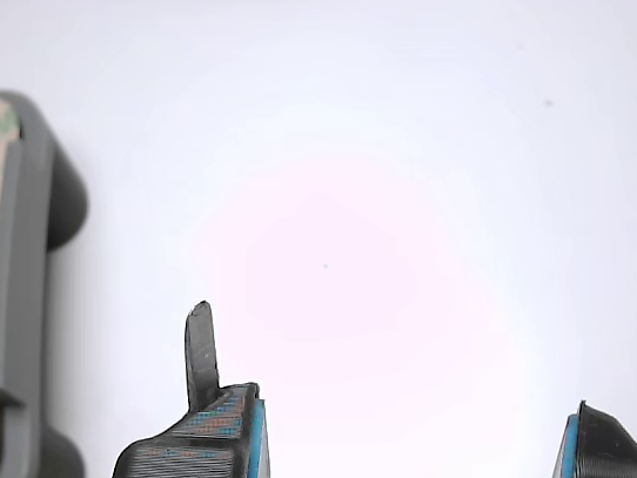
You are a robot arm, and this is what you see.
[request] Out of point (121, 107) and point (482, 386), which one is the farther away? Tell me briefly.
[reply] Looks like point (121, 107).
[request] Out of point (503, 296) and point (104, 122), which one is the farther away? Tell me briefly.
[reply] Looks like point (104, 122).
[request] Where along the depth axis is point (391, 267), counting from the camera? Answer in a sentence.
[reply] It's 31.2 cm away.
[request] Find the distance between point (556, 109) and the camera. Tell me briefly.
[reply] Around 33.8 cm.
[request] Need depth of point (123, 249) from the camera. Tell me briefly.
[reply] 32.5 cm.
